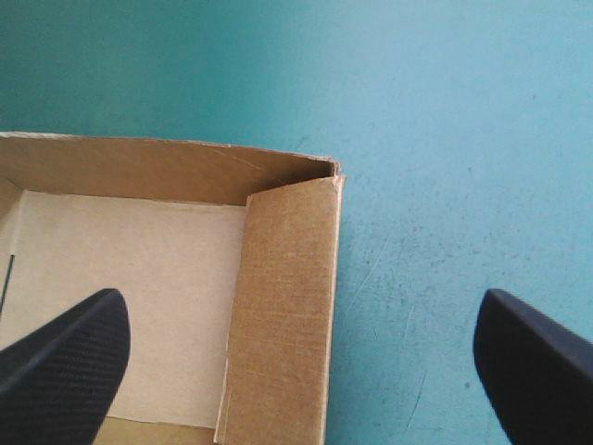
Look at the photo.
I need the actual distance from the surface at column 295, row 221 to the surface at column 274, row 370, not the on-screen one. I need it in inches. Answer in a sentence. The surface at column 274, row 370 lies at a distance from the surface at column 295, row 221 of about 3.6 in.
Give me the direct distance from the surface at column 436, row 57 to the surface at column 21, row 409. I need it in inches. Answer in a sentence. In the real scene, the surface at column 436, row 57 and the surface at column 21, row 409 are separated by 16.3 in, point to point.
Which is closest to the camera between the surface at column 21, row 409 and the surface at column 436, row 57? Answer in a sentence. Checking the surface at column 21, row 409 against the surface at column 436, row 57, the one with less depth is the surface at column 21, row 409.
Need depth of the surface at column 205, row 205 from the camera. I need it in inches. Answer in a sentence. From the viewpoint of this photo, the surface at column 205, row 205 is 15.7 in away.
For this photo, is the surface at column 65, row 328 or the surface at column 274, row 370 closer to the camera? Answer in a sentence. Of the surface at column 65, row 328 and the surface at column 274, row 370, the one in front from the camera's view is the surface at column 65, row 328.
